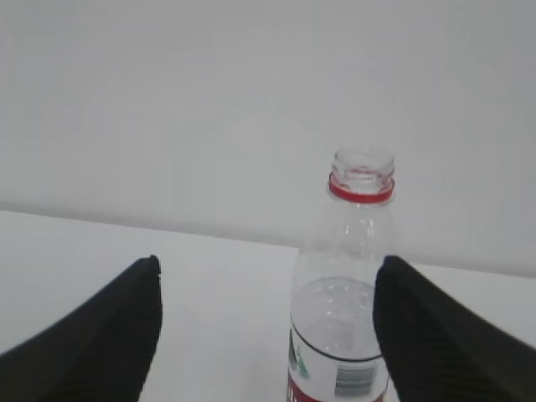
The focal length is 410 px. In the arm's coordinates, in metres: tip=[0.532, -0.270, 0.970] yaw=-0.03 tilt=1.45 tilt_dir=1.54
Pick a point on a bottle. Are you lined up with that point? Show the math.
Bottle: at (347, 286)
Where the gripper would land, going straight down: below the image
Offset right in the image ≈ 0.045 m
Offset up in the image ≈ 0.061 m
Image right, in the arm's axes = (cos(yaw), sin(yaw)) = (cos(-0.03), sin(-0.03)) = (1.000, -0.030)
Image up, in the arm's axes = (-sin(yaw), cos(yaw)) = (0.030, 1.000)
Move = offset right · image right + offset up · image up = 0.045 · (1.000, -0.030) + 0.061 · (0.030, 1.000) = (0.047, 0.060) m
New position = tip + move = (0.532, -0.270) + (0.047, 0.060) = (0.579, -0.210) m
Length of the move = √(0.047² + 0.060²) = 0.076 m
Lined up (within 0.02 m)? 0.076 ≥ 0.02, so no
